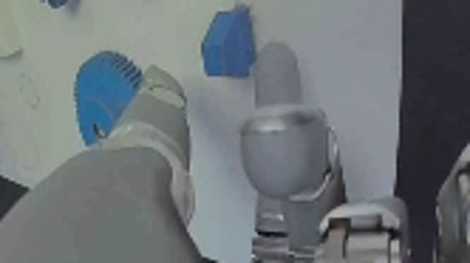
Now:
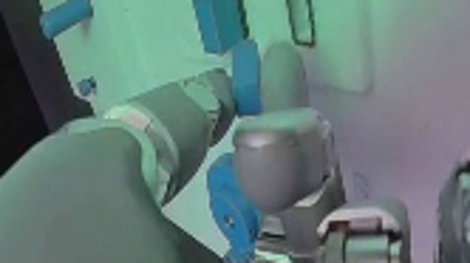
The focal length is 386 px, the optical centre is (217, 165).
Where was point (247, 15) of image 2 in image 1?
out of view
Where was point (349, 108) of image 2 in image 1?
out of view
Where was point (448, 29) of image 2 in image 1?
out of view
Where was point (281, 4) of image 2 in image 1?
out of view
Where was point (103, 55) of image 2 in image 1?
out of view
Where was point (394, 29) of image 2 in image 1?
out of view
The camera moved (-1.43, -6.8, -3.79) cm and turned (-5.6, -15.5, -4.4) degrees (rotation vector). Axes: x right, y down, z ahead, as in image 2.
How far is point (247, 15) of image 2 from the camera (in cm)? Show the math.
Same point in image 1: out of view, so can't triangulate
Estimated depth: about 16.5 cm
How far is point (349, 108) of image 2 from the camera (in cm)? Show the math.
Same point in image 1: out of view, so can't triangulate
Estimated depth: about 15.8 cm
